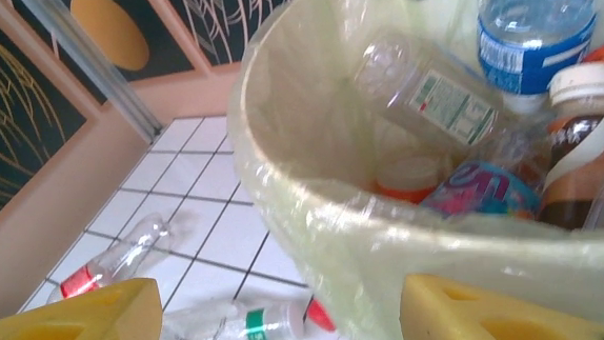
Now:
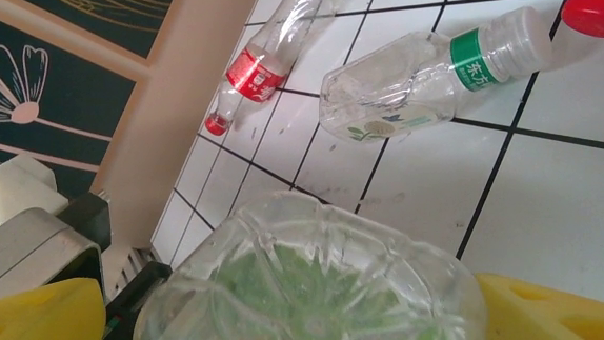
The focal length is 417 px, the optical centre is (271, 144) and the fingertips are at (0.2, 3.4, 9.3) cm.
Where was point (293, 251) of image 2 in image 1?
out of view
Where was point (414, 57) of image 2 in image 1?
[222, 318]
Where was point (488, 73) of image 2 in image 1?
out of view
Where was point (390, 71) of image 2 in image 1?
[205, 325]
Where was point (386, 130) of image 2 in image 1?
out of view
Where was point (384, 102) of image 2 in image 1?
out of view
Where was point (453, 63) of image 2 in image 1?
[246, 328]
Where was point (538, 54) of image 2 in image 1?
[293, 333]
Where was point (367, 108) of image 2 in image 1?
out of view
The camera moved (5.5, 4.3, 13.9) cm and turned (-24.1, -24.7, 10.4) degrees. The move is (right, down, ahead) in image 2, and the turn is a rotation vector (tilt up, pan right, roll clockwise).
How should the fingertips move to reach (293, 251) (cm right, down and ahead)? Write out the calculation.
Same point in image 1: out of view, so can't triangulate
Depth by eye: about 10.5 cm
Right of the camera = (x - centre x) * depth / focal length = (293 - 271) * 10.5 / 417 = 0.6 cm
Down from the camera = (y - centre y) * depth / focal length = (251 - 144) * 10.5 / 417 = 2.7 cm
From the fingertips = (right, down, depth) - fingertips = (0.6, 2.7, 10.5) - (0.2, 3.4, 9.3) = (0.4, -0.7, 1.2) cm
If I closed now, would that point be between the fingertips? maybe
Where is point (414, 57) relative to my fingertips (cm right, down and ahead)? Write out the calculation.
Same point in image 1: (222, 318)
Lens distortion: small
Corrected for the turn = (222, 318) rotated by (24.1, 24.7, -10.4) degrees = (421, 125)
Shift in y = 125 - 57 = 68 px
Pixels from centre = 125 - 144 = -19 px
Depth = (focal length * move down - pixels from centre * move ahead) / shift = (417 * 4.3 - (-19) * 13.9) / 68 = (1793.1 - (-264.1)) / 68 = 2057.2 / 68 = 30.3 cm
Right of the camera = (x - centre x) * depth / focal length = (414 - 271) * 30.3 / 417 = 10.4 cm
Down from the camera = (y - centre y) * depth / focal length = (57 - 144) * 30.3 / 417 = -6.3 cm
From the fingertips = (right, down, depth) - fingertips = (10.4, -6.3, 30.3) - (0.2, 3.4, 9.3) = (10.2, -9.7, 21.0) cm
If I closed now, would that point be between the fingertips? no
